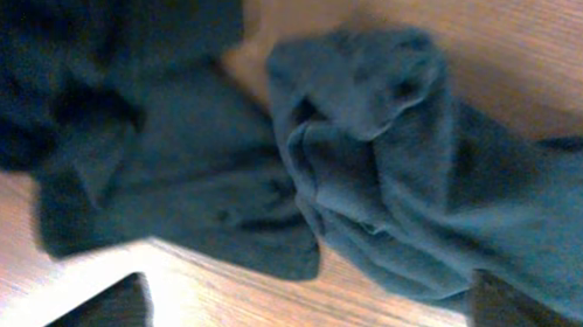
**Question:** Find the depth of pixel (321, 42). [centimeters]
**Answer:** 18 cm

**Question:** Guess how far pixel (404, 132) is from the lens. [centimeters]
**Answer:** 17 cm

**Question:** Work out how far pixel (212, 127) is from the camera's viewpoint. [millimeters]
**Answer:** 224 mm

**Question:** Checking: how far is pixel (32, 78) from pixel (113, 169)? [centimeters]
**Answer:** 6 cm

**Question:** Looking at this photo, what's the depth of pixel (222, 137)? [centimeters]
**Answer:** 22 cm

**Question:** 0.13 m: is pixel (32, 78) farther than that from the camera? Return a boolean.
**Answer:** true

